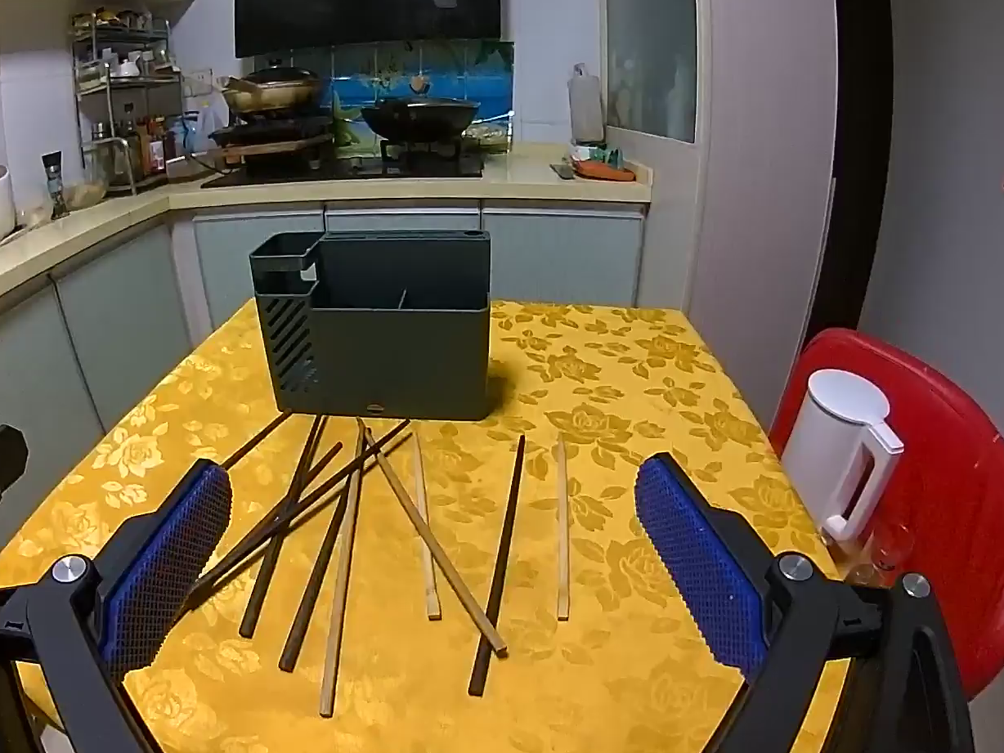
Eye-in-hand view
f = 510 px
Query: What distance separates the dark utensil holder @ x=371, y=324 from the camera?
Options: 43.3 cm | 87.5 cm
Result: 43.3 cm
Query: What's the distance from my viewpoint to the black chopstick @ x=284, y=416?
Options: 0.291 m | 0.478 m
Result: 0.478 m
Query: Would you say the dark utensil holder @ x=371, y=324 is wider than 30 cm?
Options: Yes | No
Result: No
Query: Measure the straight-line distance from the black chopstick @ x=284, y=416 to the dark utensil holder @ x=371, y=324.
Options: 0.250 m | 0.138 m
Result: 0.138 m
